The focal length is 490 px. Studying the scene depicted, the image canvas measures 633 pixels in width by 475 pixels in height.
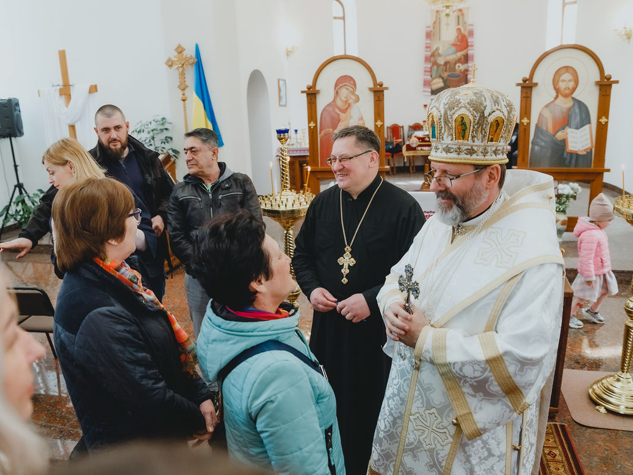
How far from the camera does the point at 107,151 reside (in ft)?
11.8

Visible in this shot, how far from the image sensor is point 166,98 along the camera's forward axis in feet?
25.0

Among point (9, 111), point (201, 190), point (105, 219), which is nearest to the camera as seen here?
point (105, 219)

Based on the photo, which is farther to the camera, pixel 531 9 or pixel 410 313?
pixel 531 9

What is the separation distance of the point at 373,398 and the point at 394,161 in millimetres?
11674

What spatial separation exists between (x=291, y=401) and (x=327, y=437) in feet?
0.90

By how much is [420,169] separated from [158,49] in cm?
875

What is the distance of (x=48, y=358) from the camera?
399 centimetres

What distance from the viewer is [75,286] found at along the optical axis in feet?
5.23

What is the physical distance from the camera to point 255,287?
1.41 metres

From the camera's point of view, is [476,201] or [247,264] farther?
[476,201]

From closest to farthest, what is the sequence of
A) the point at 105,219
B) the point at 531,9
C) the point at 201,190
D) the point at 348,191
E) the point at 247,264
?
the point at 247,264 → the point at 105,219 → the point at 348,191 → the point at 201,190 → the point at 531,9

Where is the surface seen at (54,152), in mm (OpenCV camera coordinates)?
(-1500, -483, 2752)

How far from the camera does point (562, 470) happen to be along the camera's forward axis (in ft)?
8.54

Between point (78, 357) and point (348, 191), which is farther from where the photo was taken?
point (348, 191)

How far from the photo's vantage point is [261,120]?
11.0m

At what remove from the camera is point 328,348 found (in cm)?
253

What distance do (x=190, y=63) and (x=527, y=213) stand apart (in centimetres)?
682

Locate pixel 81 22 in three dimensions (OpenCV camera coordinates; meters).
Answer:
(-3.75, -3.42, 7.69)

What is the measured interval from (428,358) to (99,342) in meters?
1.05

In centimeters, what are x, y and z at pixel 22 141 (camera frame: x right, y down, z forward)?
(-536, -175, 874)

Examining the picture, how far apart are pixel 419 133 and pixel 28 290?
11.6 metres

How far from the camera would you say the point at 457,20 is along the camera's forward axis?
45.9 ft
